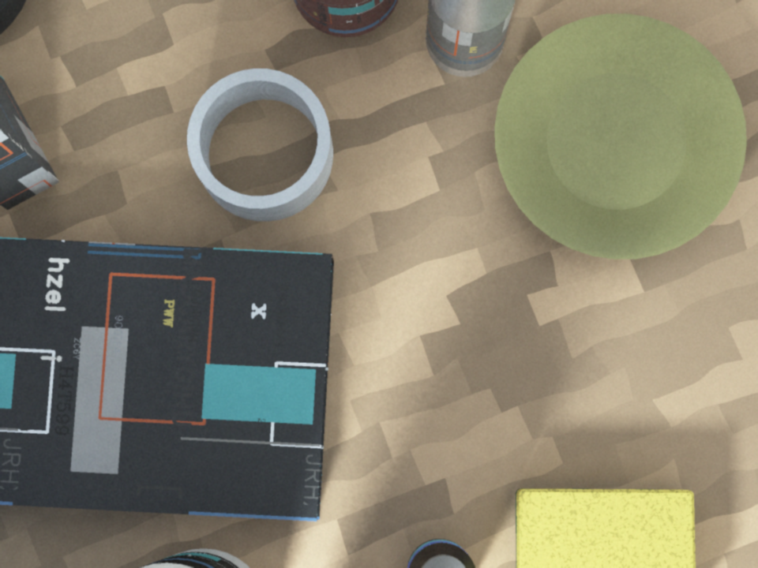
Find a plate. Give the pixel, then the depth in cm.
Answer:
[620, 136], 97.7 cm

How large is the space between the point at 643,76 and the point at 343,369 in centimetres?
28.3

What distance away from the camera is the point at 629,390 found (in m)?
0.959

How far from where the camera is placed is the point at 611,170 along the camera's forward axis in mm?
974

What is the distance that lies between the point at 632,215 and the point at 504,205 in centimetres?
8.5

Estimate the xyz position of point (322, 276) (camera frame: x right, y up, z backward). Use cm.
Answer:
(-3.6, 0.5, -93.7)

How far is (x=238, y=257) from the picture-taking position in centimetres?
93.9

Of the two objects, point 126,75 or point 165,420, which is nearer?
point 165,420

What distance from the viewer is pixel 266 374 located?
0.929 m

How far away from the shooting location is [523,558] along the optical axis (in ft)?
3.002

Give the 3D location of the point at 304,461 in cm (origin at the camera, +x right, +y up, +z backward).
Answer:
(-4.7, -11.3, -92.2)

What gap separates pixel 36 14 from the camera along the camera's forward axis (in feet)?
3.267

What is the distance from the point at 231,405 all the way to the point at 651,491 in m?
0.271

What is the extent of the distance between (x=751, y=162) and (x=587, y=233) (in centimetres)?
12.5

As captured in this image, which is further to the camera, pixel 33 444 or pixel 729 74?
pixel 729 74

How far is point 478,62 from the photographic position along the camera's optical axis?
95.6 cm

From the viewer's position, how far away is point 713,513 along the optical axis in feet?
3.110
